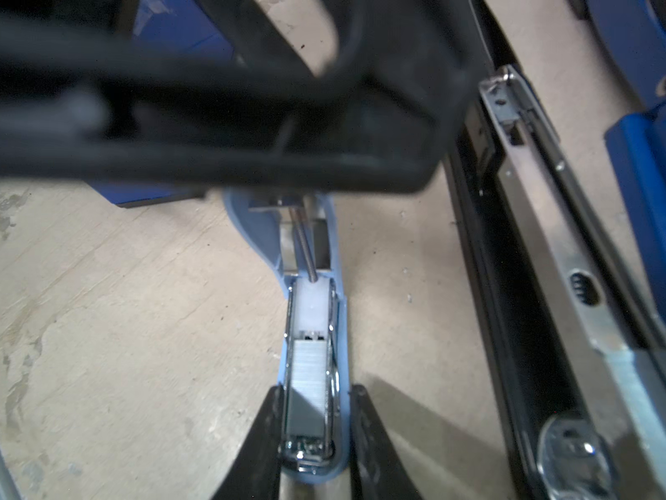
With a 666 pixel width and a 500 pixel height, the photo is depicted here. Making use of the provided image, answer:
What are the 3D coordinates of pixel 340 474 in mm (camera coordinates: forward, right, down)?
(93, 2, 68)

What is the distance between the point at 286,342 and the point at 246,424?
0.03m

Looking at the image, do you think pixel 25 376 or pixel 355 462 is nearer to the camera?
pixel 355 462

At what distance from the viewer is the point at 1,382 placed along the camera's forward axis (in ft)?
0.43

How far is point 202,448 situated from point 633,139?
7.75 inches

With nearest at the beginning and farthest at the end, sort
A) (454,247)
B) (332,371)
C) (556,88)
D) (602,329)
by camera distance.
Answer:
(602,329) < (332,371) < (454,247) < (556,88)

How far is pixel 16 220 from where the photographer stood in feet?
0.60

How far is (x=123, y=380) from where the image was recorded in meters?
0.12

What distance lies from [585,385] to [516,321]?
0.084ft

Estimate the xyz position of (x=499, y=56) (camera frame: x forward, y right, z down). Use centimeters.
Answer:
(12.4, 7.1, -7.7)

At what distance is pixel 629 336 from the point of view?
0.07 m

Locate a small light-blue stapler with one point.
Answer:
(255, 230)

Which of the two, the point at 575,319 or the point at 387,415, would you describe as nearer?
the point at 575,319

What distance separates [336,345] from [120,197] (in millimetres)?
146

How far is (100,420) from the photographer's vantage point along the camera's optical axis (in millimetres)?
115

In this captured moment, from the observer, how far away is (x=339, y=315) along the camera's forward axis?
10.9 centimetres

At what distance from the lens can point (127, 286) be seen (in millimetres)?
141

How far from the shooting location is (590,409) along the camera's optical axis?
0.07 meters
